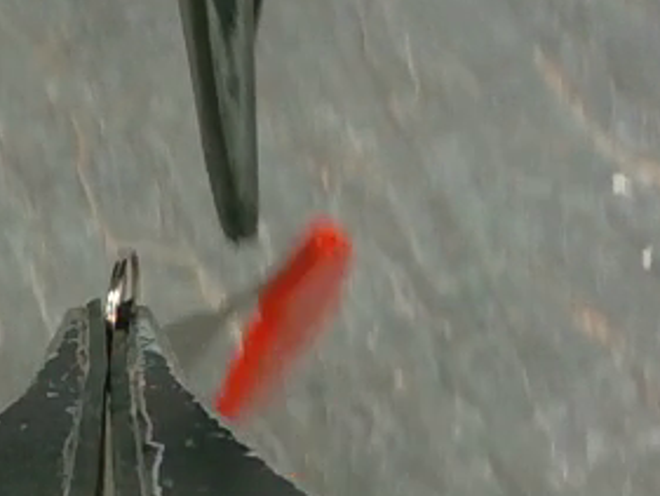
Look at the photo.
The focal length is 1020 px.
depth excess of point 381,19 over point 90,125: 3.5 in
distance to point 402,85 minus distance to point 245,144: 18.2 in
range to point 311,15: 24.6 in
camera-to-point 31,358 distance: 18.1 in
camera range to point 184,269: 19.9 in
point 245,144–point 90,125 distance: 16.7 in
